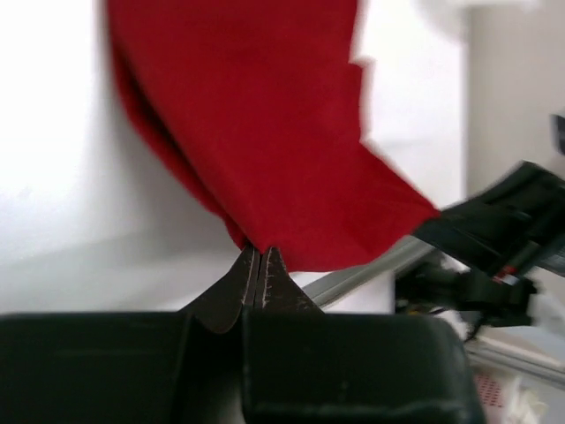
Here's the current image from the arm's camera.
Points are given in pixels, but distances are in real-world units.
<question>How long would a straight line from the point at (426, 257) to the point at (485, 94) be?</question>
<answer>Just about 349 mm.</answer>
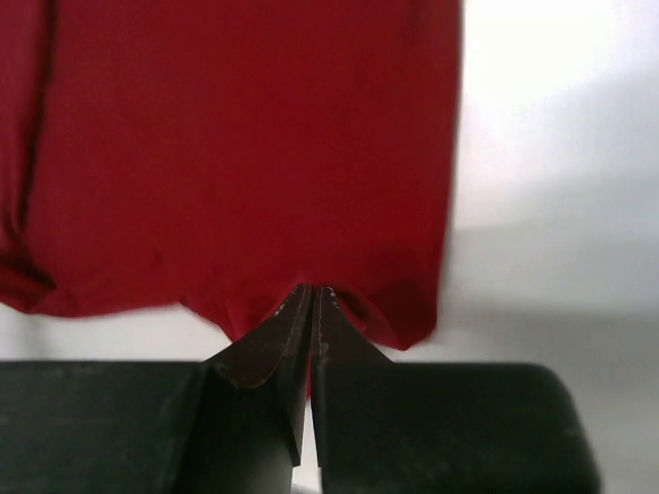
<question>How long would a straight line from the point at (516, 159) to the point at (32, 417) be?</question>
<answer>Just about 191 mm.</answer>
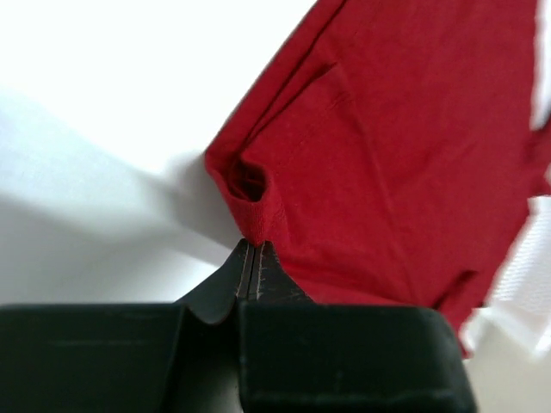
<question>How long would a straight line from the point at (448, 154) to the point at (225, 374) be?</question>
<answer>Just about 299 mm.</answer>
